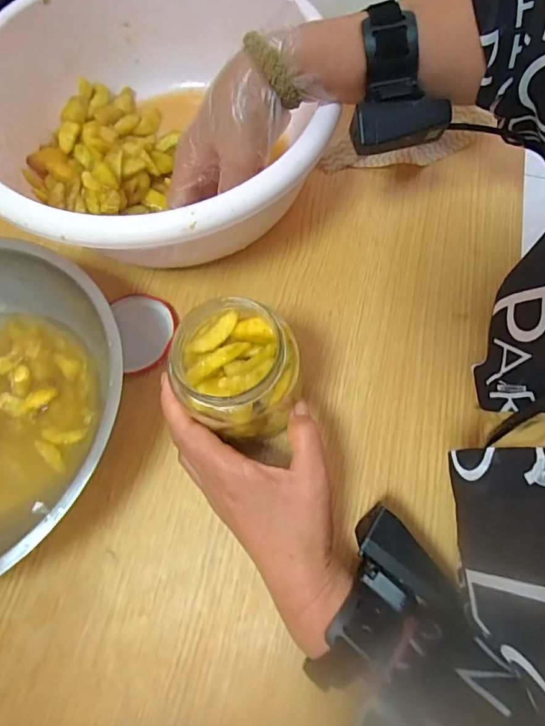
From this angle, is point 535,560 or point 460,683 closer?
point 535,560

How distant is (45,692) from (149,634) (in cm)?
6.9

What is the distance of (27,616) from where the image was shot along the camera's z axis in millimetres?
371

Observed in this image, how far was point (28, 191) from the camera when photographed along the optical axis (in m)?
0.412

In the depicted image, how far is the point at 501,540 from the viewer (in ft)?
0.729

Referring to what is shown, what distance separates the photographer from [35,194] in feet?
1.368

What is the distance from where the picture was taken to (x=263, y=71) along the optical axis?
28.9cm

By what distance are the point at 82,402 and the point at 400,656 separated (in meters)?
0.281

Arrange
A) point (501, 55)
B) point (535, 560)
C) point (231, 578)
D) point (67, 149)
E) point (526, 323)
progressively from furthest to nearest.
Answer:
point (67, 149)
point (231, 578)
point (501, 55)
point (526, 323)
point (535, 560)

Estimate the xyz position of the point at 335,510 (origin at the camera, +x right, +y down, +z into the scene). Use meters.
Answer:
(0.049, 0.105, 0.365)

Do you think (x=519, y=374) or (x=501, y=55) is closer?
(x=519, y=374)

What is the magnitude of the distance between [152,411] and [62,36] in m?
0.363

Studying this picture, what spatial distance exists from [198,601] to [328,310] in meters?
0.236

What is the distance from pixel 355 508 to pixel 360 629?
0.292 feet

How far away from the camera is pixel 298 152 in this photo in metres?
0.319

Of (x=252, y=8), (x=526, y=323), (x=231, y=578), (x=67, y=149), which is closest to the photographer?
(x=526, y=323)

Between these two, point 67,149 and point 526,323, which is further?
point 67,149

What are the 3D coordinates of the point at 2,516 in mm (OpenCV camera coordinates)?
(-189, 103, 379)

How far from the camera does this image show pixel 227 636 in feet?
1.164

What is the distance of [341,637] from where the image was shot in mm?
291

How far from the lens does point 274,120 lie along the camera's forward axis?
31.3 cm

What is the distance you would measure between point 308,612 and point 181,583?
0.107m

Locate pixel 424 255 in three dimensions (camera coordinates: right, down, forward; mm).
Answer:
(144, -103, 421)
